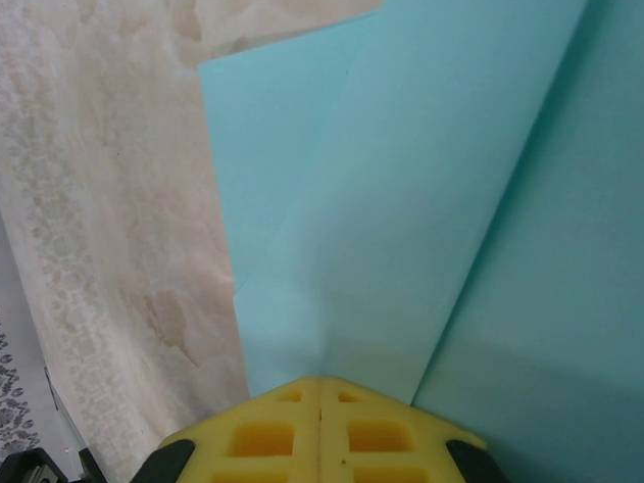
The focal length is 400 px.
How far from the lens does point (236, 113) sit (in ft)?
0.299

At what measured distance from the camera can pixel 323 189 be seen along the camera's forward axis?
7.8cm

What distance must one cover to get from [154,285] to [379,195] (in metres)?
0.119

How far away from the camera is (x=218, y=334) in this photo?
0.127 m

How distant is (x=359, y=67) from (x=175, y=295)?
0.361ft

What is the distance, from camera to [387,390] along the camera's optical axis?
0.079 meters

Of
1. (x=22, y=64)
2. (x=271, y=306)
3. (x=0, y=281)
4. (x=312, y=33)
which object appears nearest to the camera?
(x=312, y=33)

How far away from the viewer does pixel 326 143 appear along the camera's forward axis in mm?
74

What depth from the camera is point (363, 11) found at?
0.203 ft

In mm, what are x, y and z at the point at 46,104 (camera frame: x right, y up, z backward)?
(-145, 72, -209)

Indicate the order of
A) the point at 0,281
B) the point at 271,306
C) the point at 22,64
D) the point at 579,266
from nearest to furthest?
1. the point at 579,266
2. the point at 271,306
3. the point at 22,64
4. the point at 0,281

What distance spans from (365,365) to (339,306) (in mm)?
13

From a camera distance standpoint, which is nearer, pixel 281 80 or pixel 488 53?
pixel 488 53

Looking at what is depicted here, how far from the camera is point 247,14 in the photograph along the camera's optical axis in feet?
0.265

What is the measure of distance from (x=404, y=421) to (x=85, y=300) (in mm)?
255

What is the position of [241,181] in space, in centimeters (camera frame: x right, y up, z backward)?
(-1.9, 1.4, -9.6)

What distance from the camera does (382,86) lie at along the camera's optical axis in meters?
0.063

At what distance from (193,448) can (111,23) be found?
0.426 feet

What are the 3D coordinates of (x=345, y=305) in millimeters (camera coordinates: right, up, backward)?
(5, -13, -81)

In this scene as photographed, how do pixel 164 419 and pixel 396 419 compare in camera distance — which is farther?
pixel 164 419

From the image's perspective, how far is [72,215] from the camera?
0.227m

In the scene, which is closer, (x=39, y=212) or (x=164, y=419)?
(x=164, y=419)
